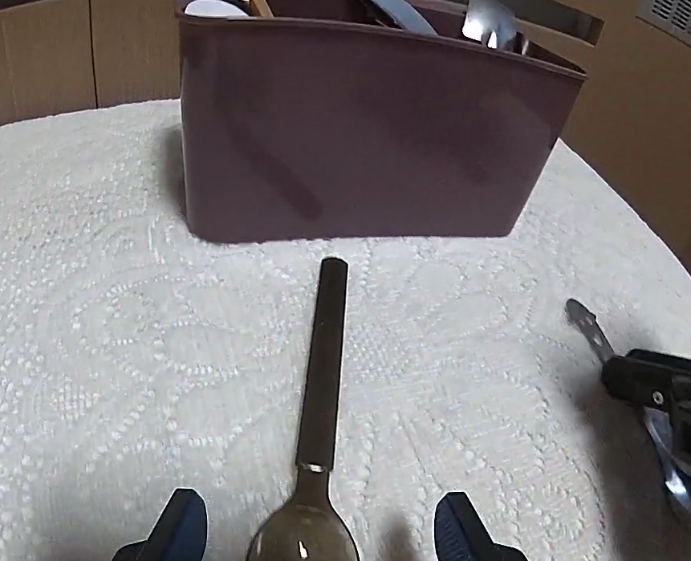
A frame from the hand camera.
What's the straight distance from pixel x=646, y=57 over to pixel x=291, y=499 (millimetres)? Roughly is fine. 554mm
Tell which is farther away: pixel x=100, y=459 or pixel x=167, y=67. Pixel x=167, y=67
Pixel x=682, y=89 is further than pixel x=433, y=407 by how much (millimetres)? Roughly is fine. 294mm
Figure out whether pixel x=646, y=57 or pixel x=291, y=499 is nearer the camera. Pixel x=291, y=499
